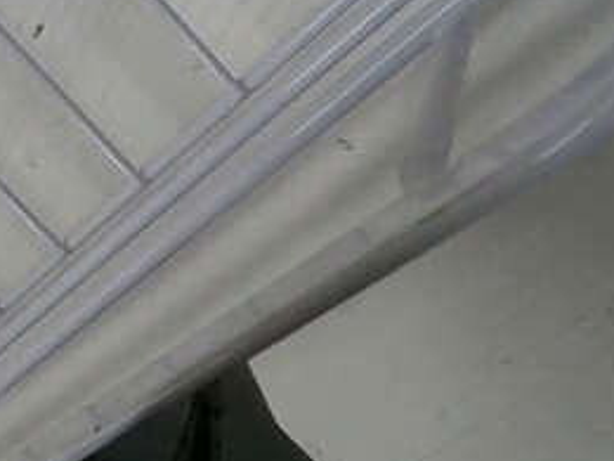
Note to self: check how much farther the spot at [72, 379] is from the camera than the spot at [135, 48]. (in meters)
0.054 m
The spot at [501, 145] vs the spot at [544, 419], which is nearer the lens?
the spot at [501, 145]
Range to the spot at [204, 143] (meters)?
0.204 m
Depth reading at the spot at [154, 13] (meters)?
0.194 m
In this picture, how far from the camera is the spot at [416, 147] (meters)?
0.186 m
